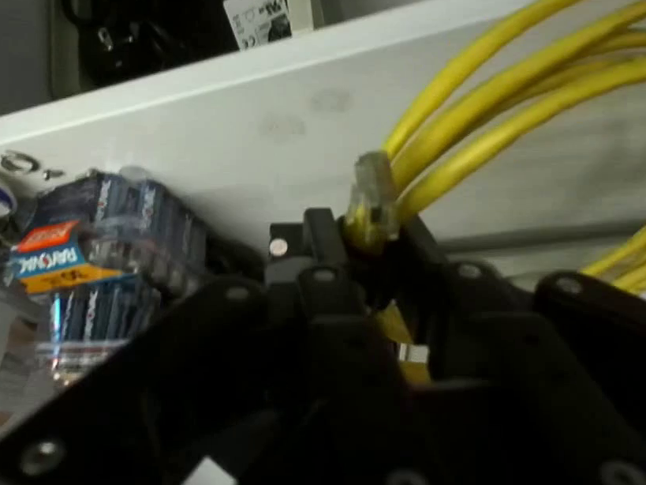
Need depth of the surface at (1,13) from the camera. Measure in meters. 0.417 m
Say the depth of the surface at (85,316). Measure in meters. 0.272 m
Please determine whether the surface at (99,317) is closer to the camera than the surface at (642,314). No
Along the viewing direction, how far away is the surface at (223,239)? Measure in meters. 0.350 m
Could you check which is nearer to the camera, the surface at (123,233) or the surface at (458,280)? The surface at (458,280)
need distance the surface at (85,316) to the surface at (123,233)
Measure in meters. 0.044 m
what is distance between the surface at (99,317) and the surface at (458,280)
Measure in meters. 0.198 m
